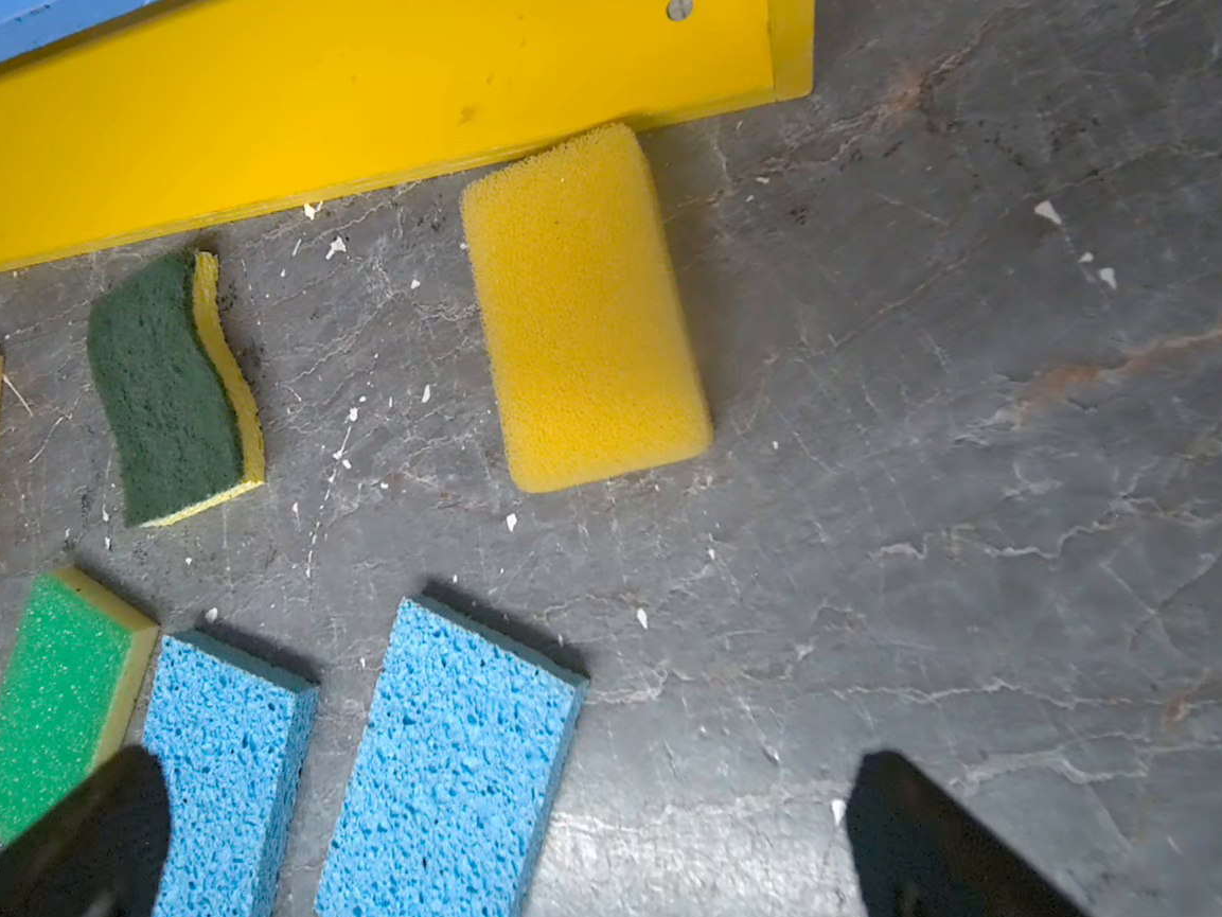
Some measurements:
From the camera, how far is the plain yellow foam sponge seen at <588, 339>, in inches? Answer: 9.8 in
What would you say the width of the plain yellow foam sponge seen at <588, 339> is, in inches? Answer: 2.7 in
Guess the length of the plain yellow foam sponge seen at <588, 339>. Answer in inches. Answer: 4.4 in
